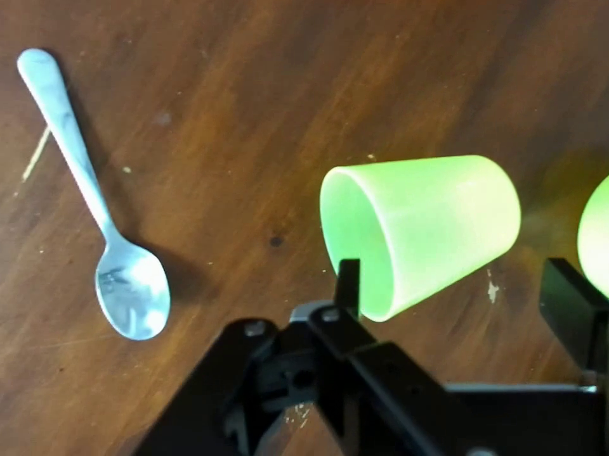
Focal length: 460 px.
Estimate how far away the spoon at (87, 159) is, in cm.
20.8
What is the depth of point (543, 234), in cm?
31.2
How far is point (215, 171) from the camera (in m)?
0.231
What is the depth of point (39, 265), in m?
0.212
